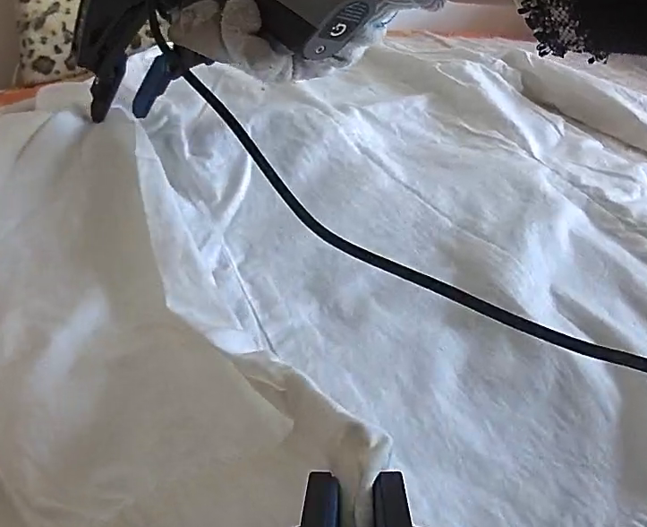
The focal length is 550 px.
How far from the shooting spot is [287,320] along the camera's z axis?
0.22m

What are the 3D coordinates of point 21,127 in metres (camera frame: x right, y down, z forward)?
(-0.204, -0.098, 0.329)

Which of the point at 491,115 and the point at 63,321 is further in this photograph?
the point at 491,115

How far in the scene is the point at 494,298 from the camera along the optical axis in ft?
0.75

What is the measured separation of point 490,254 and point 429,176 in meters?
0.09

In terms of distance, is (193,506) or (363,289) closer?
(193,506)

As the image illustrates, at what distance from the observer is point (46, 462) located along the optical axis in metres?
0.15

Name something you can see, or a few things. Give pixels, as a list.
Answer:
- black cable (455, 298)

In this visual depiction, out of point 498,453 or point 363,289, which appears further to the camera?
point 363,289

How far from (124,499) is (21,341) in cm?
8.8

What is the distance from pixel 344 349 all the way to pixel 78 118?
270 millimetres

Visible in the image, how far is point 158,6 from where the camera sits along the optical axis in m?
0.28

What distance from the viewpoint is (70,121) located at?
1.131 feet

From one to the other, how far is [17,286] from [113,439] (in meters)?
0.11

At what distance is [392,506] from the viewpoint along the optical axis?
95 mm

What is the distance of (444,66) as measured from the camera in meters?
0.46

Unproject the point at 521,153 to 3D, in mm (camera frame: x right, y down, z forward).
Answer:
(135, -79, 360)

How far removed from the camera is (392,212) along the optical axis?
288 mm
